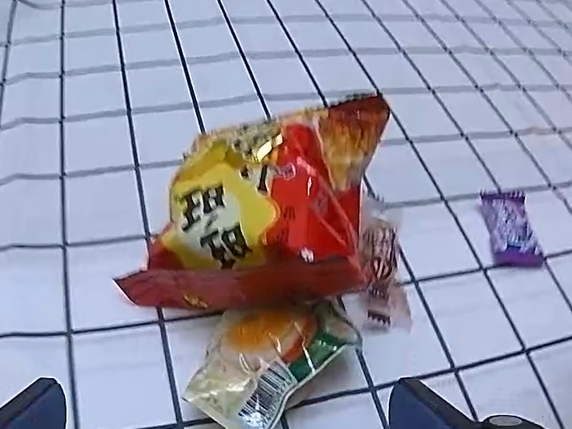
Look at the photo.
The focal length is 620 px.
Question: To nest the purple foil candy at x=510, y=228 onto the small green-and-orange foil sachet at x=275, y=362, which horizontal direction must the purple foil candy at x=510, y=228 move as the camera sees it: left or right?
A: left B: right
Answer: A

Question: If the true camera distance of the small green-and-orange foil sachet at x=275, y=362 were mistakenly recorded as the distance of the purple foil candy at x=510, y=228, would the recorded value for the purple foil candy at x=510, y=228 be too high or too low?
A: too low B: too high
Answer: A

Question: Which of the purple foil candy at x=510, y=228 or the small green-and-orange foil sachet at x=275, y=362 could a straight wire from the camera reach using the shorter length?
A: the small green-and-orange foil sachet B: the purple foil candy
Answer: A

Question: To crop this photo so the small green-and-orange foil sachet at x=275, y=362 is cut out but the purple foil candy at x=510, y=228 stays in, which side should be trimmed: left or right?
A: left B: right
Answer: A

